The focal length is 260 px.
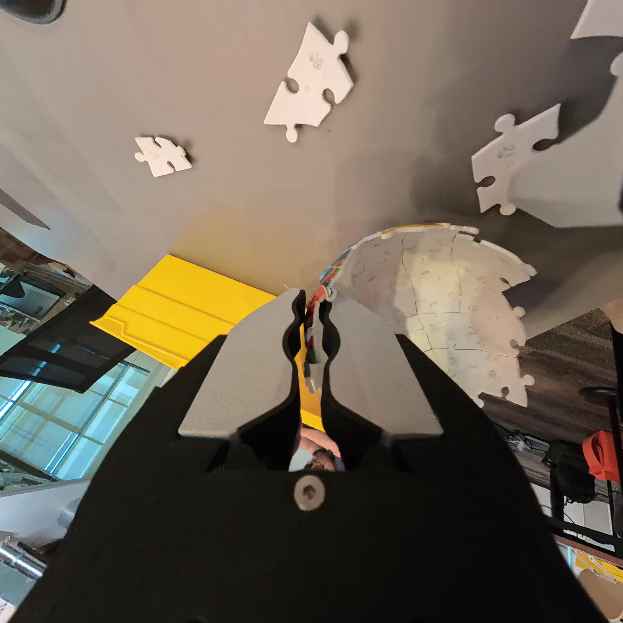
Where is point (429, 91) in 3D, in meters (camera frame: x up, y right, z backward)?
(0.080, 0.043, -0.095)

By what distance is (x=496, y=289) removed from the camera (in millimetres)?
145

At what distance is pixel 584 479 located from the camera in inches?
83.67

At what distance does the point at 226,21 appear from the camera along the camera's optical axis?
99 mm

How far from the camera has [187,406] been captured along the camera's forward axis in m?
0.07

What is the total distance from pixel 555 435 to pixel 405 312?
3123 mm

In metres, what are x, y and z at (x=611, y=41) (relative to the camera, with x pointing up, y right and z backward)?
(0.075, 0.083, -0.072)

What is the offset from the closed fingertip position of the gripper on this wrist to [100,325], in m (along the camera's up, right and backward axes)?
(-0.024, -0.206, -0.111)

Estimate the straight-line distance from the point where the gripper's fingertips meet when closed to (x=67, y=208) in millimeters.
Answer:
331

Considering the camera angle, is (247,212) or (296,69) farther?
(247,212)

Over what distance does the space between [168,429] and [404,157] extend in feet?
0.45

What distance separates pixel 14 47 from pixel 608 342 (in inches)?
69.67

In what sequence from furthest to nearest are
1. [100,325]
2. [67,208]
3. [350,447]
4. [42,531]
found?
[42,531] > [67,208] > [100,325] > [350,447]

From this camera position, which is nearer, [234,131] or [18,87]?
[234,131]

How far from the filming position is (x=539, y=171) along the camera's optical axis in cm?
8.4

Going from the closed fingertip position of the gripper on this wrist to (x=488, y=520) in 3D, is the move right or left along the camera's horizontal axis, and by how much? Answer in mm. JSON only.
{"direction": "right", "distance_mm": 32}

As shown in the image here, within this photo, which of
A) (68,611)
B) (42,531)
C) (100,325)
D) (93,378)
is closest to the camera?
(68,611)

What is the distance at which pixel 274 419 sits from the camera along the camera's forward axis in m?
0.07

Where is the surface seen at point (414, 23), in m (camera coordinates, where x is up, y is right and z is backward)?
(0.091, 0.032, -0.083)

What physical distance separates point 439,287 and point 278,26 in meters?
0.14

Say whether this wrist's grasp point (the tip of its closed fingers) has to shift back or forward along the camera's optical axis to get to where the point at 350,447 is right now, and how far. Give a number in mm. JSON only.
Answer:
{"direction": "back", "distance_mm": 71}

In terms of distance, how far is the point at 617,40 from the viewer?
2.83 inches

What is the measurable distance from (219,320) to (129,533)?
230mm

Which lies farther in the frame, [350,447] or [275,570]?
[350,447]

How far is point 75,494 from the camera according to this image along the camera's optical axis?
11.856 feet

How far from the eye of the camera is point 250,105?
12.3 centimetres

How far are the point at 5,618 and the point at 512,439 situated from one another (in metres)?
4.64
